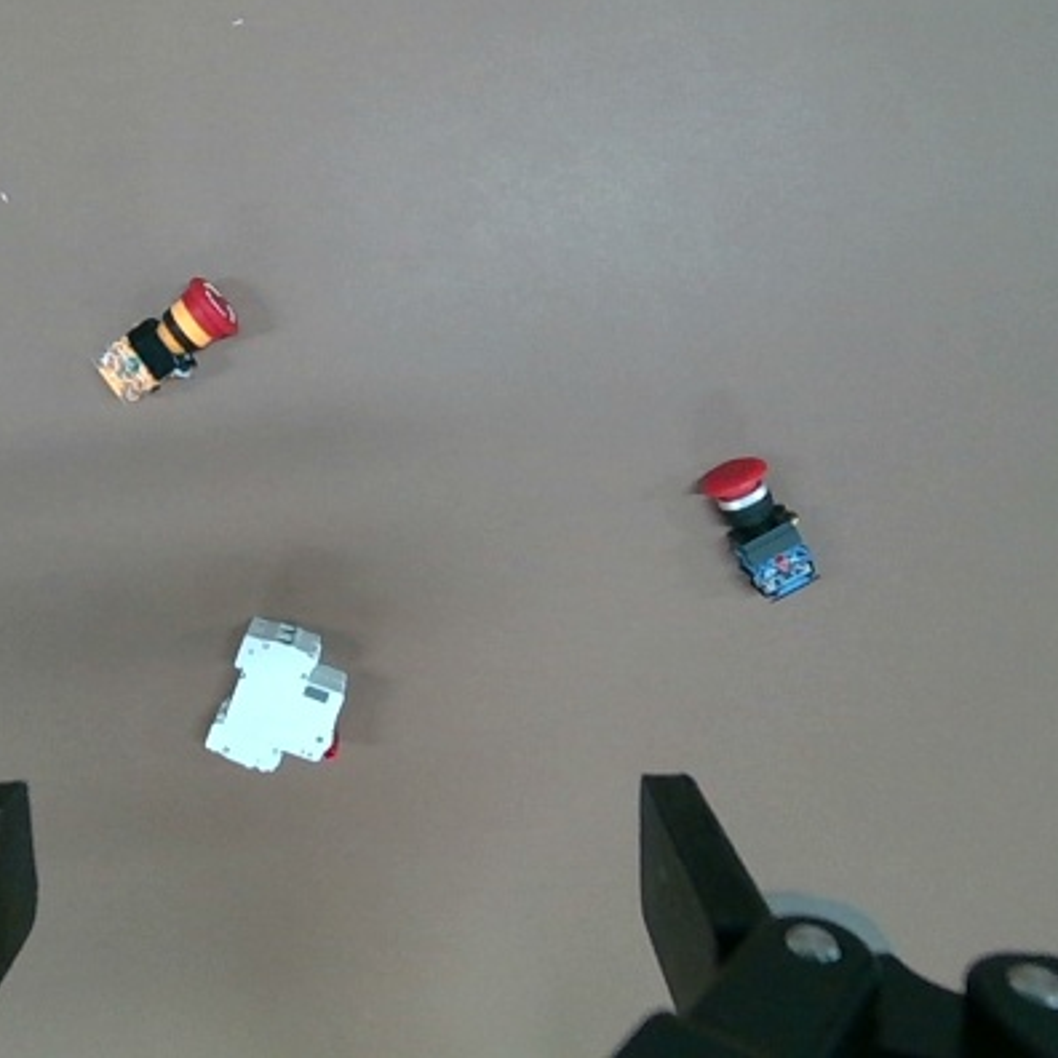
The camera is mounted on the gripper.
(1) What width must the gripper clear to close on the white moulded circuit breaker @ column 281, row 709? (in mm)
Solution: About 60 mm across.
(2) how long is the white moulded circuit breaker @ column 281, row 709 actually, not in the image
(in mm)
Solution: Maybe 85 mm.
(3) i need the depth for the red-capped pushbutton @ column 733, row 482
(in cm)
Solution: Looks like 58.0 cm.
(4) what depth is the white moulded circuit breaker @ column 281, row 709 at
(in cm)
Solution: Looks like 59.1 cm.
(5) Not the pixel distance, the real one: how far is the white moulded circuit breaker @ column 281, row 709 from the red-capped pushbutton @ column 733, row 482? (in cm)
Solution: They're about 28.6 cm apart.
